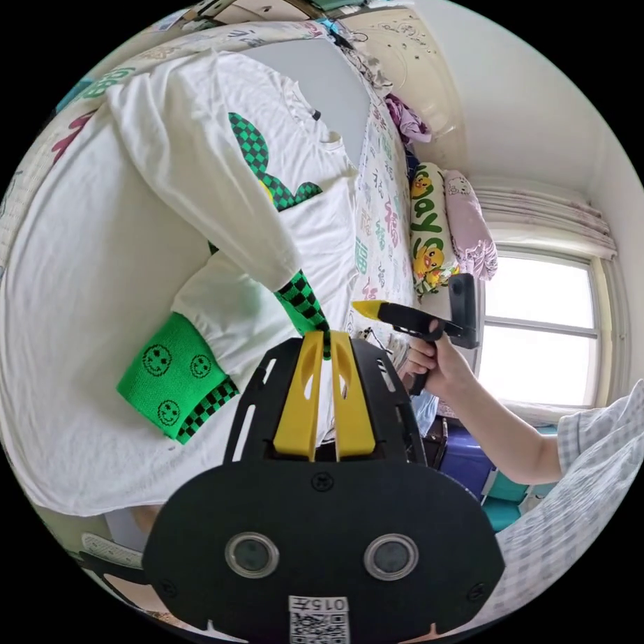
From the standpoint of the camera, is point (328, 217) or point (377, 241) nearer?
point (328, 217)

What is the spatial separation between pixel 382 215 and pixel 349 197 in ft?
1.052

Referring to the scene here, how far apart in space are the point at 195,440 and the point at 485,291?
2023 mm

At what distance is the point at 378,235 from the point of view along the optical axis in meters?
0.673

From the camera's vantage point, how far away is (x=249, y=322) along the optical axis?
0.249 meters

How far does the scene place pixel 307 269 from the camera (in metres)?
0.353

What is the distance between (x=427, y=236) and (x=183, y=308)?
1.320m

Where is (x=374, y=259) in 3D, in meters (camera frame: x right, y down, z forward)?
(0.181, -0.220, 0.650)

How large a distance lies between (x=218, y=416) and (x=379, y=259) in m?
0.678

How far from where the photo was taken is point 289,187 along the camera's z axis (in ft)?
0.967

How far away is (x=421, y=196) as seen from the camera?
1.097m

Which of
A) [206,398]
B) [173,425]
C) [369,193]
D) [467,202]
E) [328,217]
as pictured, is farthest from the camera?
[467,202]

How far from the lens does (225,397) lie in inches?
8.37

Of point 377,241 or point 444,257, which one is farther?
point 444,257

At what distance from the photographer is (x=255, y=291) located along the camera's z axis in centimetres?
25.6

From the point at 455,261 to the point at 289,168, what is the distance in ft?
3.829

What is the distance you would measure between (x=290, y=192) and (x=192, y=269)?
8.67 inches

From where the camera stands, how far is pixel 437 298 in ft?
4.906

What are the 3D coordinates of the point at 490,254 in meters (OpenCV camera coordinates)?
(1.043, -0.434, 0.898)

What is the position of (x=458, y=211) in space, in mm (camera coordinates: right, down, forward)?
(869, -724, 955)

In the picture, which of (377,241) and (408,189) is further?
(408,189)

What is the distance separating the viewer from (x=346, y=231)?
45.4 centimetres

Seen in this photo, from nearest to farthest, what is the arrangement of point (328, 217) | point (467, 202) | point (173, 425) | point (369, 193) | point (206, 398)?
point (173, 425), point (206, 398), point (328, 217), point (369, 193), point (467, 202)
